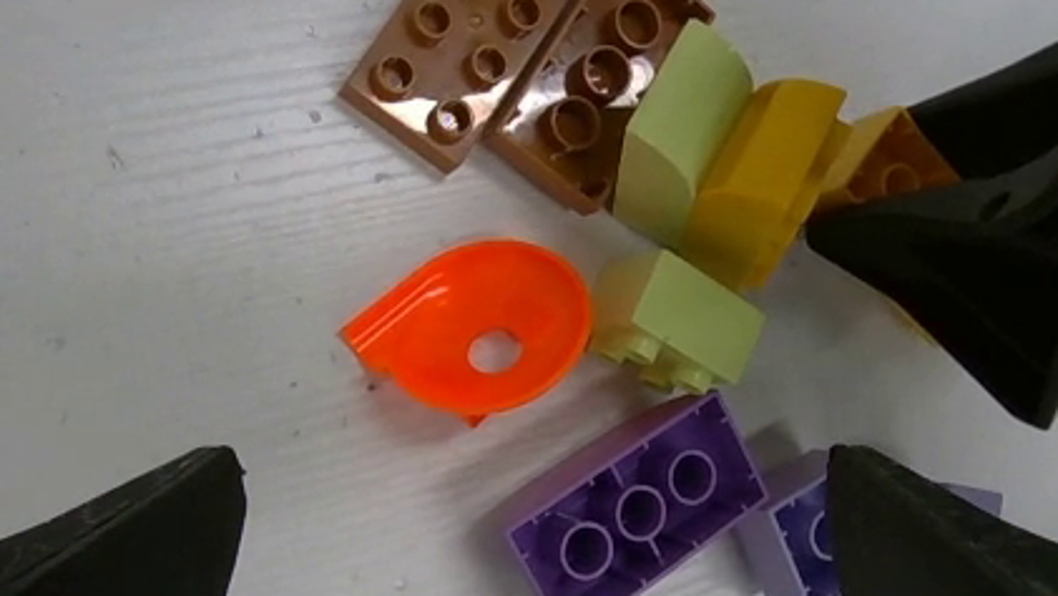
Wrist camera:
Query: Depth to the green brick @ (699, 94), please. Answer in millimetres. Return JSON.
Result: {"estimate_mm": 215}
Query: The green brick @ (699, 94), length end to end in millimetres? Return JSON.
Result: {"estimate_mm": 49}
